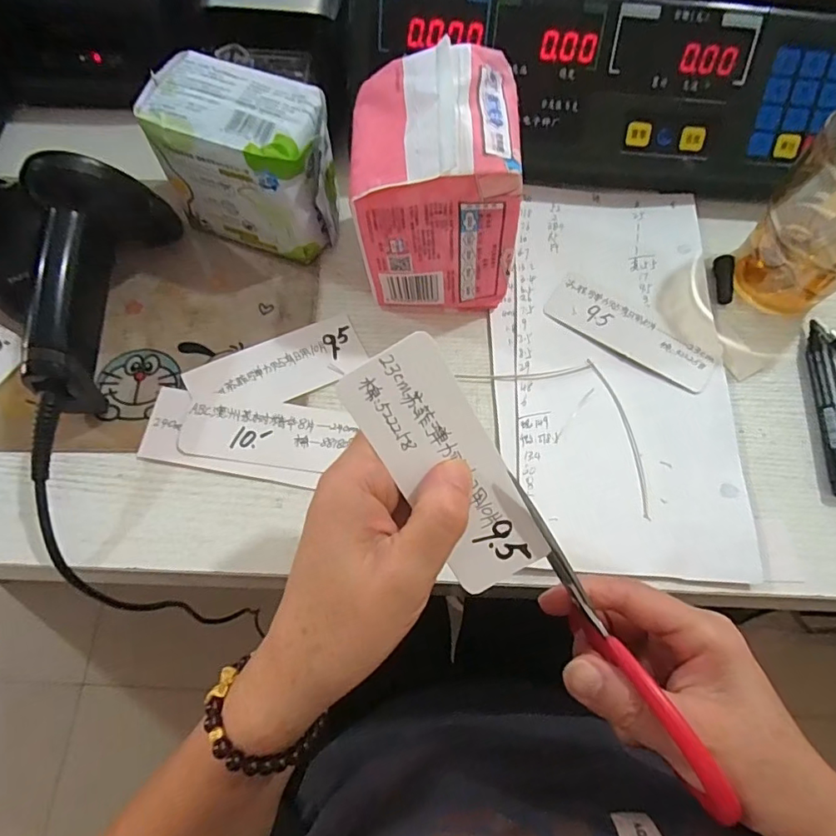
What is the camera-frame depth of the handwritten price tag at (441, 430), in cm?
20.7
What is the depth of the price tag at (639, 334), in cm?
34.1
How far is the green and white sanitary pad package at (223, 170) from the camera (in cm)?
33.0
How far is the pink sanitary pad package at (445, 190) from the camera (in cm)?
30.9
